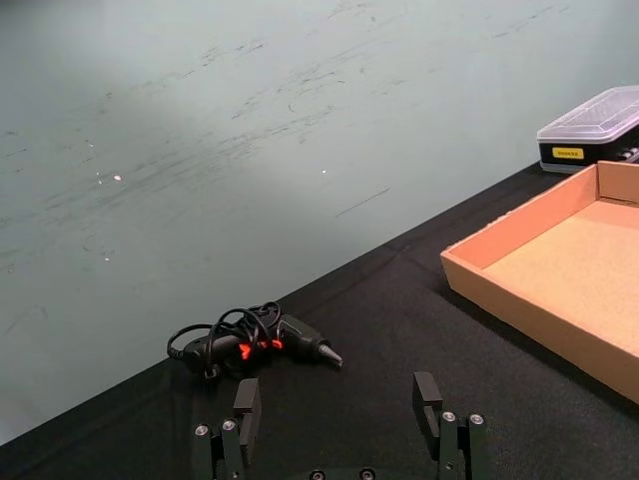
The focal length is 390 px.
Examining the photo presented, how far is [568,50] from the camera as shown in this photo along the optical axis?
2.629ft

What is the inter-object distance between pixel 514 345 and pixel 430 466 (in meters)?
0.108

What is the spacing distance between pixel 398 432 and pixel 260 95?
0.553 metres

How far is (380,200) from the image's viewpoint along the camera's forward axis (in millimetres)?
774

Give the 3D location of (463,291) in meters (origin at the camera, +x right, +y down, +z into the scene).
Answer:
(0.125, 0.050, 0.344)

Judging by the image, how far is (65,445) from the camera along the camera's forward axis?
366 millimetres

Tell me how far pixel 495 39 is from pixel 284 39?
413mm

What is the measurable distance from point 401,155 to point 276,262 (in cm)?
31.6

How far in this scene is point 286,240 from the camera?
29.04 inches

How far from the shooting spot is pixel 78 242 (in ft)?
2.069

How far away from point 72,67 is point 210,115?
7.85 inches

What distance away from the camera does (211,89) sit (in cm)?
62.4

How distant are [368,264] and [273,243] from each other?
314 millimetres

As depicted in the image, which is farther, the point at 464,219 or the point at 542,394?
the point at 464,219

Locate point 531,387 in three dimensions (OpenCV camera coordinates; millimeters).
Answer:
(135, 98, 249)

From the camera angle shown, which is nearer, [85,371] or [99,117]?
[99,117]

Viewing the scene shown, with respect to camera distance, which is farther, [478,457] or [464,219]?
[464,219]

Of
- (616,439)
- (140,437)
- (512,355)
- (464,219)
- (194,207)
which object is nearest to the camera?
(616,439)

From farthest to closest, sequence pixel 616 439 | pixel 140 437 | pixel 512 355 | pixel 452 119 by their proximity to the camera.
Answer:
1. pixel 452 119
2. pixel 140 437
3. pixel 512 355
4. pixel 616 439

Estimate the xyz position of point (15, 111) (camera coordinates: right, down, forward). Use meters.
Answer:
(-0.437, -0.175, 0.557)

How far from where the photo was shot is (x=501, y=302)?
296mm

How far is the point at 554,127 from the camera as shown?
47.9cm

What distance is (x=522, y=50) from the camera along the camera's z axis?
0.768m
